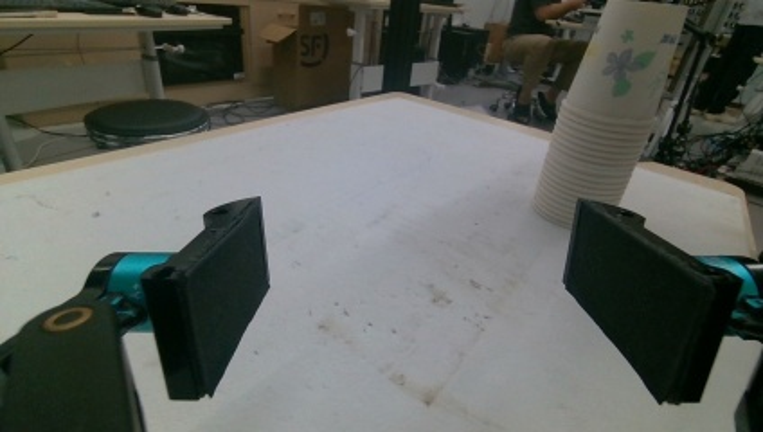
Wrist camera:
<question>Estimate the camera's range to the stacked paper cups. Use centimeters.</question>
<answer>30.1 centimetres.</answer>
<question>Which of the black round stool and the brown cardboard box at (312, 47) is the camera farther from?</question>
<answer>The brown cardboard box.</answer>
